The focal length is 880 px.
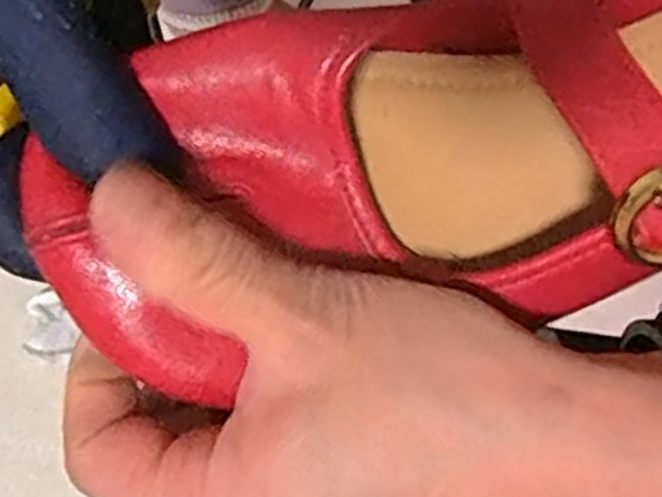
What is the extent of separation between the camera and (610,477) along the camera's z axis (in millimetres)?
182

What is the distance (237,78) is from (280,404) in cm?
7.9

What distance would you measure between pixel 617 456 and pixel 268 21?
0.127 m

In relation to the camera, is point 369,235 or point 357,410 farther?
point 369,235

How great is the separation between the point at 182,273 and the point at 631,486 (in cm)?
10.3

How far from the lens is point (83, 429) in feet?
0.704

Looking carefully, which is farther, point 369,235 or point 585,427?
point 369,235

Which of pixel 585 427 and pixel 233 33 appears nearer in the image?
pixel 585 427

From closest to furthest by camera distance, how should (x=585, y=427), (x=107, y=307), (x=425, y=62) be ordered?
(x=585, y=427)
(x=107, y=307)
(x=425, y=62)

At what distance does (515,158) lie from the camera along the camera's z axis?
238 mm

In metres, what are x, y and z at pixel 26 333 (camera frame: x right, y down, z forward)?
(-0.269, 0.074, 0.804)

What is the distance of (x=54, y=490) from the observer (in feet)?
2.522

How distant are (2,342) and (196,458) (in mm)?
653

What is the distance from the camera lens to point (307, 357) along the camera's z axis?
19.0cm

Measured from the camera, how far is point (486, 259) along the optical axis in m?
0.237

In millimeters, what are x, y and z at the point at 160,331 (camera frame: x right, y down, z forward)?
(-39, 19, 209)

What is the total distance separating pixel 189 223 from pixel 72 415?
0.063 meters

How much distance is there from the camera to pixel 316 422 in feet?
0.617

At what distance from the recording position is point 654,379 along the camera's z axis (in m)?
0.189

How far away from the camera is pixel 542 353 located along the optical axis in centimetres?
19.3

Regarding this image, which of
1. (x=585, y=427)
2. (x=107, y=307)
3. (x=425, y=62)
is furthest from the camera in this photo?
(x=425, y=62)

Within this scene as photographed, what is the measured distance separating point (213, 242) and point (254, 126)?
0.040 m

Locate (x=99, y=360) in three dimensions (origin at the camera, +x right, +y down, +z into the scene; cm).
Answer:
(-5.7, 2.7, 22.3)
